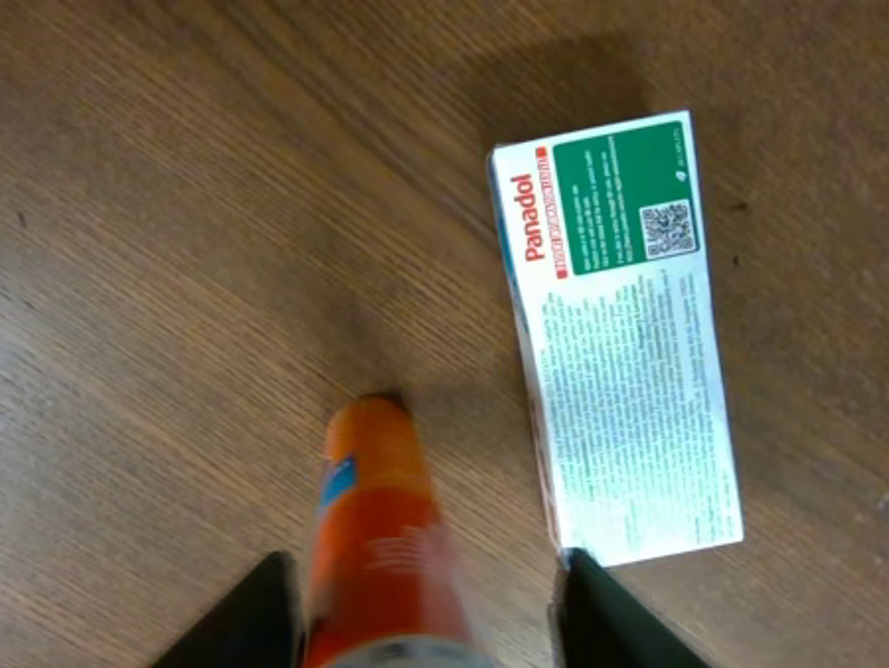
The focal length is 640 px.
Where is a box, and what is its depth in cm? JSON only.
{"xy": [595, 186], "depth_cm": 16.4}
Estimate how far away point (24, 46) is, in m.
0.182
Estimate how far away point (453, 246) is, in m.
0.193
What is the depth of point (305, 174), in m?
0.188
